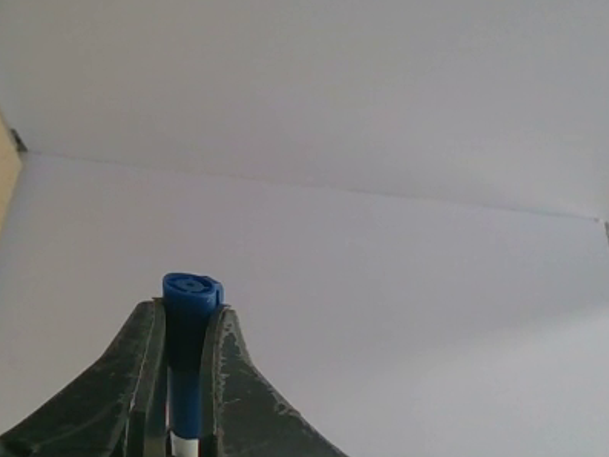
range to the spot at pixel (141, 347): 4.4 in
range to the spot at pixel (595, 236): 41.5 in
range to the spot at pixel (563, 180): 38.5 in
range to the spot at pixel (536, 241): 40.9 in
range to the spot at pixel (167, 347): 5.3 in
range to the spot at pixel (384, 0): 27.3 in
